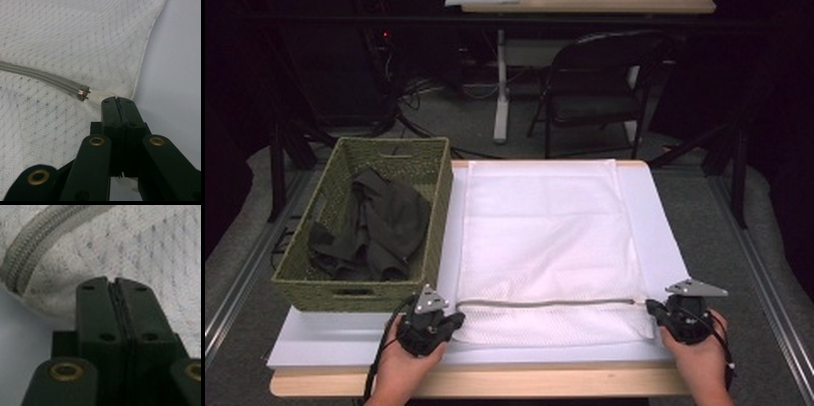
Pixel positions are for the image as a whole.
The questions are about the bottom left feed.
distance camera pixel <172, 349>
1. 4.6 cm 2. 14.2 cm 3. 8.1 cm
3
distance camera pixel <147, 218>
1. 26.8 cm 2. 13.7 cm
2
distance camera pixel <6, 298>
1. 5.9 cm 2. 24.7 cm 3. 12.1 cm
3
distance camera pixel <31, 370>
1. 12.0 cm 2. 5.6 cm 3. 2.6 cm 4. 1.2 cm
1
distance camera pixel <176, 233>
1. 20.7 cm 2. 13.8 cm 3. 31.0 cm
2
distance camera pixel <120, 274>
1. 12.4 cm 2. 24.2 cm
1
